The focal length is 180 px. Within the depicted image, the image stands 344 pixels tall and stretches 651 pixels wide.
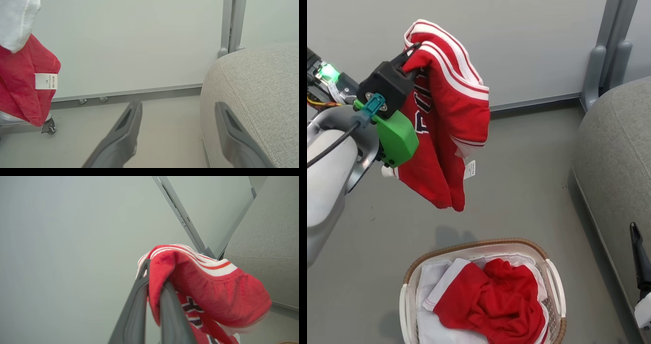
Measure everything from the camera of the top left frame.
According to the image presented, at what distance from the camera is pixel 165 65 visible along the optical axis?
2.582 feet

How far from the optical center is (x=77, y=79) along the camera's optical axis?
85.6cm

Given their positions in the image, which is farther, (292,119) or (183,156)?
(183,156)

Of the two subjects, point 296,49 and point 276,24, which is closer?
point 296,49

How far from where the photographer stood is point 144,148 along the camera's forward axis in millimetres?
673

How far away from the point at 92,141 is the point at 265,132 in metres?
0.670

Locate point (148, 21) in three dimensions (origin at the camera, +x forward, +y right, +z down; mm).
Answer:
(703, -1, -225)

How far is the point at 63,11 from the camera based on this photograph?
0.714 meters

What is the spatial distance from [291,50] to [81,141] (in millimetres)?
766

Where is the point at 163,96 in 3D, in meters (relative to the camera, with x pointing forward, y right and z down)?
(0.924, 0.069, 0.064)

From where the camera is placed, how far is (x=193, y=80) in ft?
2.659

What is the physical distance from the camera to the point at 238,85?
1.090 feet

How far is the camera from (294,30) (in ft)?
2.185

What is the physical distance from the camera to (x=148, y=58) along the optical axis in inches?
30.53

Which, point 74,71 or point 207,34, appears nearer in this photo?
point 207,34

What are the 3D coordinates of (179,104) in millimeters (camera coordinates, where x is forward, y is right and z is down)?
(850, 138, 95)

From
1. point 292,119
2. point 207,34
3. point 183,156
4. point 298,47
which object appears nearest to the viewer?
point 292,119

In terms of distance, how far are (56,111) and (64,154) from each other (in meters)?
0.327

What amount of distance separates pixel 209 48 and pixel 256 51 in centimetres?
33.1

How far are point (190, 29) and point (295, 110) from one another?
531 millimetres

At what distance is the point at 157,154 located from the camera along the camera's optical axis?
637mm

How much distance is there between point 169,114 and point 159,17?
0.389 metres

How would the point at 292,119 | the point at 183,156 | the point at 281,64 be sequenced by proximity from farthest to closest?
1. the point at 183,156
2. the point at 281,64
3. the point at 292,119
